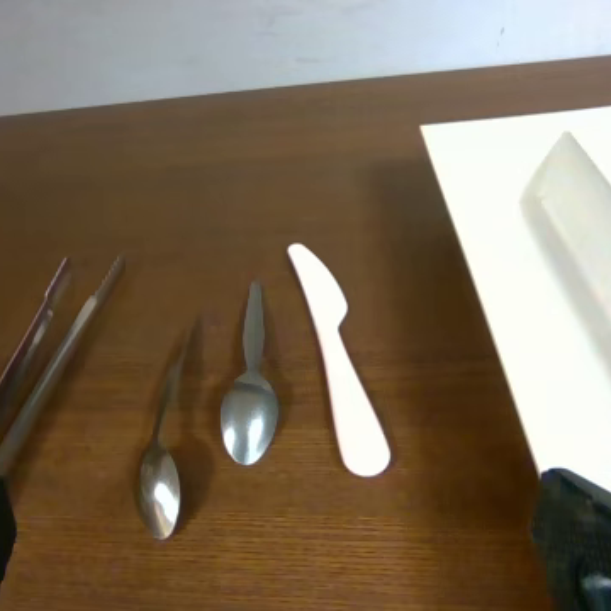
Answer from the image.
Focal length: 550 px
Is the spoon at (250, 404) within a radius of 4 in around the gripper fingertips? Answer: no
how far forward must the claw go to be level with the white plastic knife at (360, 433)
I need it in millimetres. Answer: 141 mm
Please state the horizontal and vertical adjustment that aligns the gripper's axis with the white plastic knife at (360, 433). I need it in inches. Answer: 1.6 in to the right, 3.9 in down
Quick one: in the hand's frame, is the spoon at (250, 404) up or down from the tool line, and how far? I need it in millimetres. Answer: 90 mm down
